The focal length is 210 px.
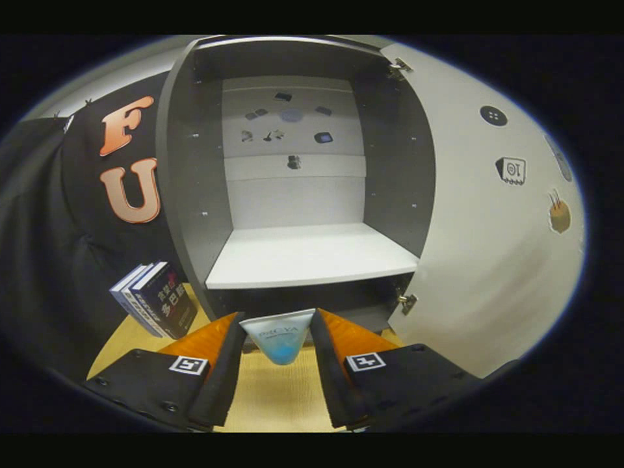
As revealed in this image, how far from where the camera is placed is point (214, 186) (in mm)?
395

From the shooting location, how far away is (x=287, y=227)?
0.563 meters

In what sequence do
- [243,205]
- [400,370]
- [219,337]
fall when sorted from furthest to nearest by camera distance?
[243,205], [219,337], [400,370]

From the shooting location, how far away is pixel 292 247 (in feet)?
1.454

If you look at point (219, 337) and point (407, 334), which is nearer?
point (219, 337)

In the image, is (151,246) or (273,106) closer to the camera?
(273,106)

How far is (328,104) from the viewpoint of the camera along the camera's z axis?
0.471 meters

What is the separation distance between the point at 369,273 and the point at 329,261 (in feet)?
0.260

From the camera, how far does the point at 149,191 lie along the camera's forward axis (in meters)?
0.574

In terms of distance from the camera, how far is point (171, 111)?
0.183 metres

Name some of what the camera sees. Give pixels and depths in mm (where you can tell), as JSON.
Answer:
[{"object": "open door", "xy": [480, 247]}, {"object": "held tube", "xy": [278, 338], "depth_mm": 147}, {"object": "white shelf", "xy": [311, 257], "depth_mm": 404}]

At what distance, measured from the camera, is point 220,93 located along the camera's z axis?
0.384m

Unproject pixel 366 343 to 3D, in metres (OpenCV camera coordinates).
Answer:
(0.032, 0.066, 0.098)

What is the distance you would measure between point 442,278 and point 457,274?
38 mm

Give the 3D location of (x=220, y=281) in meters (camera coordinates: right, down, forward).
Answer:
(-0.143, 0.087, 0.306)

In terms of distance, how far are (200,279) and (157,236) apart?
1.792ft

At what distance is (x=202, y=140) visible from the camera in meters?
0.314

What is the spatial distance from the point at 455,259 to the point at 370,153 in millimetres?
363
